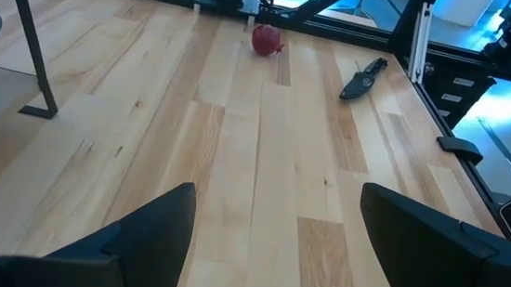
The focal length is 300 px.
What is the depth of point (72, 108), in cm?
32.8
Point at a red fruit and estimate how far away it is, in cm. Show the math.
Position in the image: (268, 45)
Endpoints: (267, 25), (267, 55)
Apparent span = 55 - 25 = 30 px
Actual span ≈ 4.8 cm
Distance from the camera = focal length · actual span / apparent span = 300 · 4.8 / 30 = 48.0 cm
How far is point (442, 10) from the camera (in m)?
3.518
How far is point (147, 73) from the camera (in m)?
0.402
